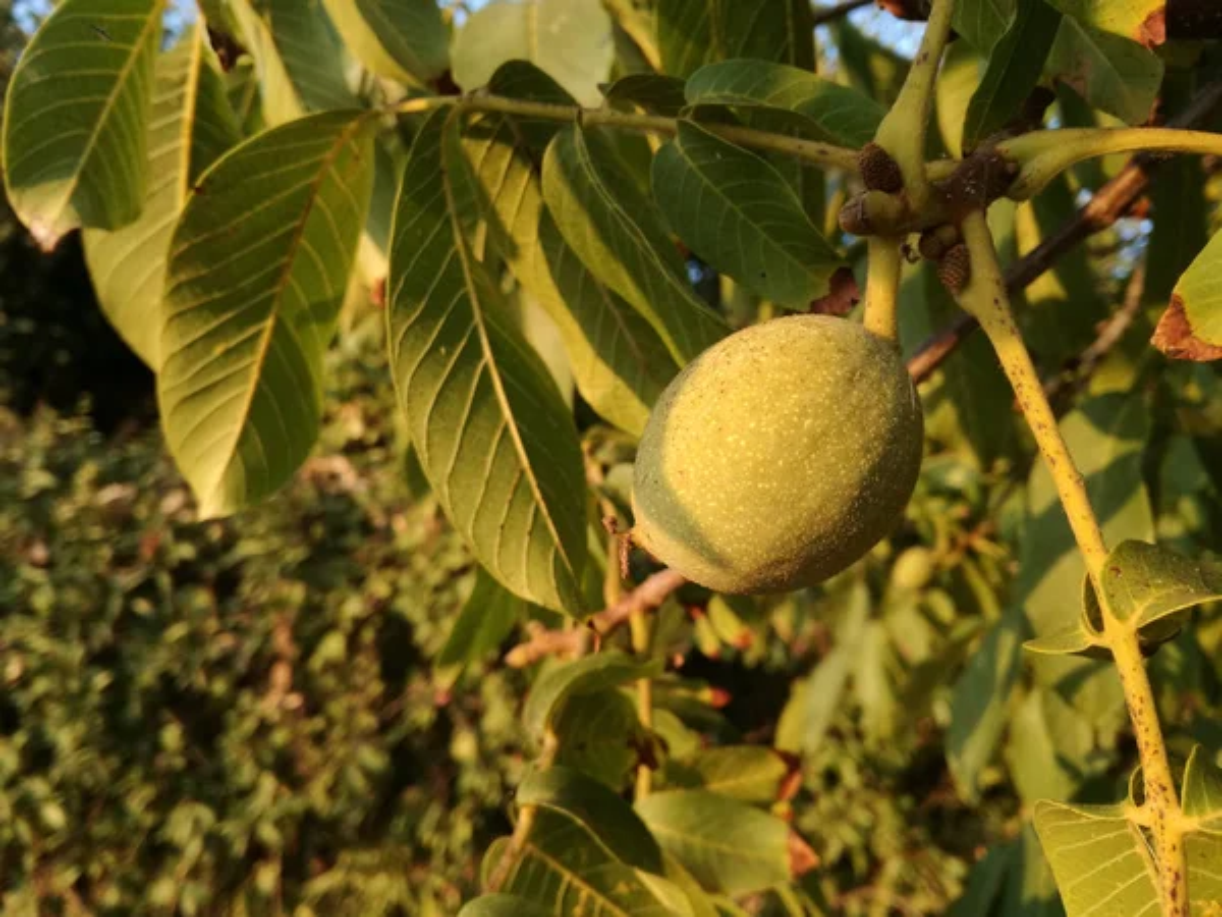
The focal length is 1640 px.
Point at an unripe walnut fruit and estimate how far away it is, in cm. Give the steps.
Location: (779, 457)
Edge pixels: (650, 553), (901, 359)
Size in the image = √((901 - 650)² + (553 - 359)²) = 317 px
Physical size ≈ 4.7 cm
Distance from the camera = focal length · physical size / size in the image = 1640 · 4.7 / 317 = 24.3 cm
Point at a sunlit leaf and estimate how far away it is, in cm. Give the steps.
Location: (481, 390)
Edge pixels: (416, 137), (546, 606)
Size in the image = √((546 - 416)² + (606 - 137)²) = 487 px
Physical size ≈ 8.7 cm
Distance from the camera = focal length · physical size / size in the image = 1640 · 8.7 / 487 = 29.3 cm
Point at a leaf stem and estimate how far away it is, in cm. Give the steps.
Location: (638, 123)
Edge pixels: (394, 106), (854, 155)
Size in the image = √((854 - 394)² + (155 - 106)²) = 463 px
Physical size ≈ 7.8 cm
Distance from the camera = focal length · physical size / size in the image = 1640 · 7.8 / 463 = 27.6 cm
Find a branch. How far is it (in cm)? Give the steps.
Location: (597, 622)
Edge pixels: (510, 665), (685, 577)
Size in the image = √((685 - 510)² + (665 - 577)²) = 196 px
Physical size ≈ 4.2 cm
Distance from the camera = focal length · physical size / size in the image = 1640 · 4.2 / 196 = 35.1 cm
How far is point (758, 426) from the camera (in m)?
0.243
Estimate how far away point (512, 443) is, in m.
0.295
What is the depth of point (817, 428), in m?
0.242
